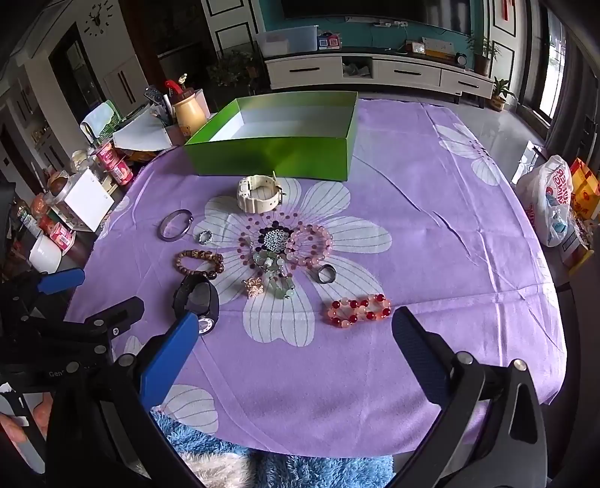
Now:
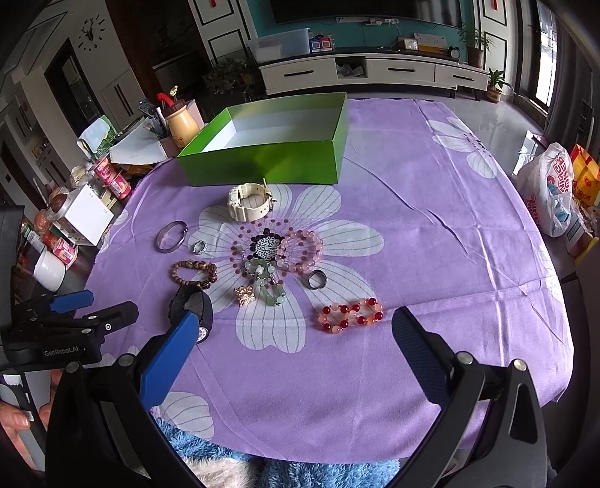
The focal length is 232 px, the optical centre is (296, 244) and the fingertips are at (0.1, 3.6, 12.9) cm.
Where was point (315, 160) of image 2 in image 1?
[325, 156]
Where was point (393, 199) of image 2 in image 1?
[400, 200]
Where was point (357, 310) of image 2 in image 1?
[366, 305]
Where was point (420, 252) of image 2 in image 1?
[425, 252]
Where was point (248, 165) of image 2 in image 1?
[257, 157]
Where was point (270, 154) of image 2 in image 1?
[280, 147]
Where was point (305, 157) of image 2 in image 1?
[315, 153]
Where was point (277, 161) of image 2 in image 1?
[286, 154]
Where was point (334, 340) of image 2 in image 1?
[342, 335]
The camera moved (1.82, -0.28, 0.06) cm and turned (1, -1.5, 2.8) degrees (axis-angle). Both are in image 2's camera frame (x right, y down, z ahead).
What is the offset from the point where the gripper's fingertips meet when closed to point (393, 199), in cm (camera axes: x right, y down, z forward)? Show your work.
In image 1: (400, 200)
Lens distortion: too large to triangulate
Estimated depth ≈ 29.0 cm
Right of the camera ≈ 13.1 cm
Down from the camera ≈ -6.0 cm
Offset = (right, down, depth) - fingertips = (13.1, -6.0, 29.0) - (0.1, 3.6, 12.9) = (13.0, -9.6, 16.1) cm
Would the fingertips close on that exact spot? no
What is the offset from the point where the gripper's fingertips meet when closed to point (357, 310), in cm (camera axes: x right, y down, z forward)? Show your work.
In image 1: (366, 305)
Lens distortion: small
Corrected for the turn = (366, 305) rotated by (-1, 1.5, -2.8) degrees = (376, 306)
Shift in x = 376 - 357 = 19 px
Pixels from centre = 376 - 296 = 80 px
Depth = (focal length × move right - pixels from centre × move ahead) / shift = (232 × 1.82 - 80 × 0.06) / 19 = (422.24 - 4.8) / 19 = 417.44 / 19 = 22.0 cm
Right of the camera ≈ 6.1 cm
Down from the camera ≈ 6.6 cm
Offset = (right, down, depth) - fingertips = (6.1, 6.6, 22.0) - (0.1, 3.6, 12.9) = (6.0, 3.0, 9.1) cm
Would the fingertips close on that exact spot? no
